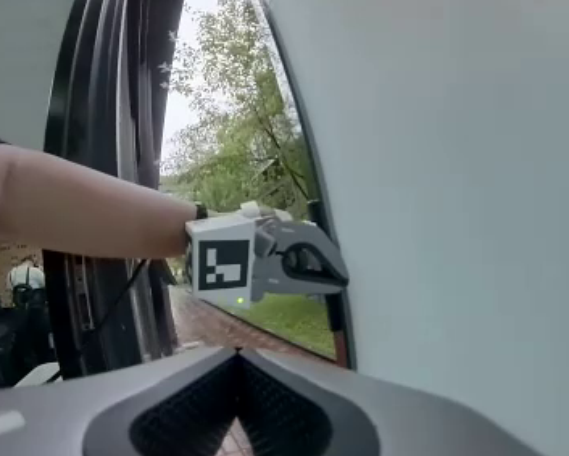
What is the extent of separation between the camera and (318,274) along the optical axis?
0.304 m

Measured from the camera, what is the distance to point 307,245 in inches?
11.13

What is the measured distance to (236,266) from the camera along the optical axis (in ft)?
0.782

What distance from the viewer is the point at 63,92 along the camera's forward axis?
27.2 centimetres

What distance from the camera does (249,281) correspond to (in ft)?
0.813

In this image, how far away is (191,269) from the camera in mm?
224

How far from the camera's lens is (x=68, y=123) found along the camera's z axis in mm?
277

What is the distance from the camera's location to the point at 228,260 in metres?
0.233

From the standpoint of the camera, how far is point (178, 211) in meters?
0.278
